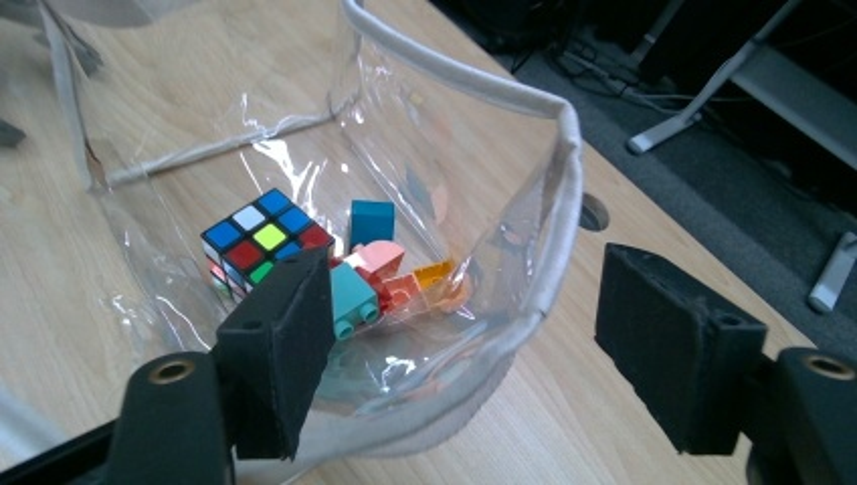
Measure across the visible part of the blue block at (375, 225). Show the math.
Real span ≈ 3.2 cm
Opposite edges: (350, 225), (395, 225)
Span in the image = 395 - 350 = 45 px
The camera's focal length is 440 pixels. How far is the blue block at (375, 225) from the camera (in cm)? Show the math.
Depth = focal length · real span / span in the image = 440 · 3.2 / 45 = 31.3 cm
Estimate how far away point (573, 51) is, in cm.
197.1
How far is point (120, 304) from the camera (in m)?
0.273
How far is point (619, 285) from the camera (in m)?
0.088
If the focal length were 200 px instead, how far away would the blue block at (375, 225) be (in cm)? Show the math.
Depth = focal length · real span / span in the image = 200 · 3.2 / 45 = 14.2 cm
